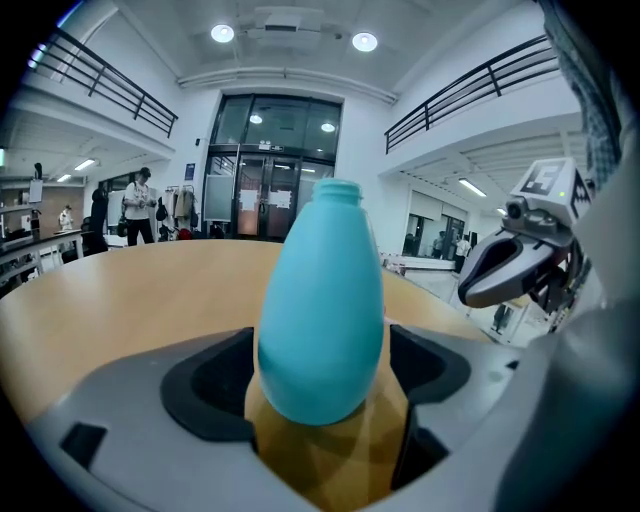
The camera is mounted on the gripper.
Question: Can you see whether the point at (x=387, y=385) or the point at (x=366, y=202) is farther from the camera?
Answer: the point at (x=366, y=202)

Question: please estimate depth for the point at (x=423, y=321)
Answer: approx. 7.7 in

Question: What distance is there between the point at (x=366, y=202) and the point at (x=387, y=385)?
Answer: approx. 136.5 in

